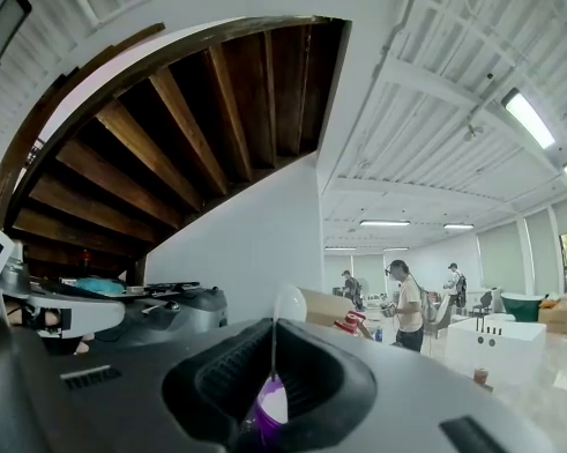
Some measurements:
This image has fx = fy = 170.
How far is pixel (240, 184) from me, looking through this camera? A rough figure will do. Don't use digits. Five feet.
How far is pixel (159, 206) from where the picture was taken? A rough figure will do. Don't use digits. Four feet.
For this image, determine the depth of pixel (348, 199). A rough figure will do. Don't use digits. Ten feet.
How far is pixel (438, 222) from where the picture was taken? A rough figure will do. Don't use digits. Twelve feet.
